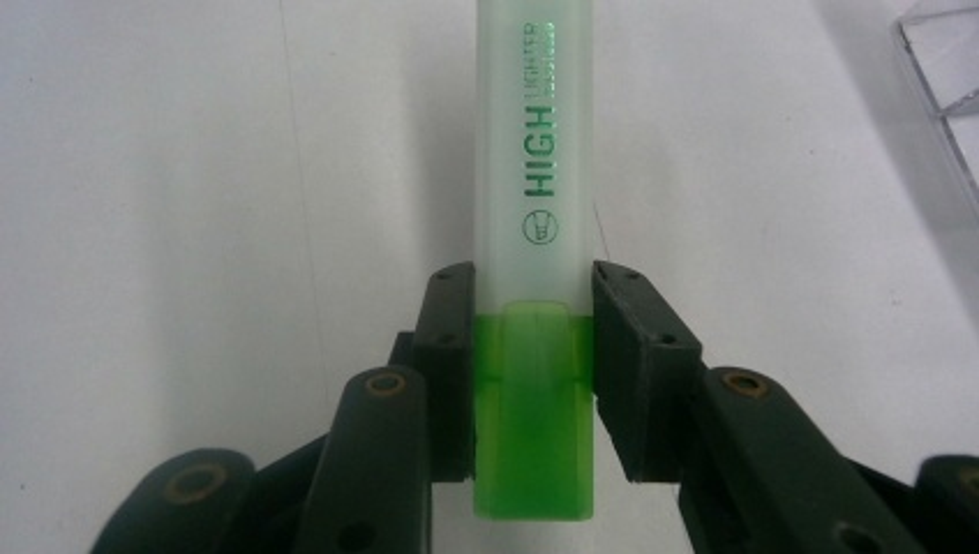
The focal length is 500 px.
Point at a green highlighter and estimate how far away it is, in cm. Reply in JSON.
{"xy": [534, 31], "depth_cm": 8.8}
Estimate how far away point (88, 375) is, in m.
0.144
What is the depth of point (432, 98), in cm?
17.2
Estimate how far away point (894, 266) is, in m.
0.161
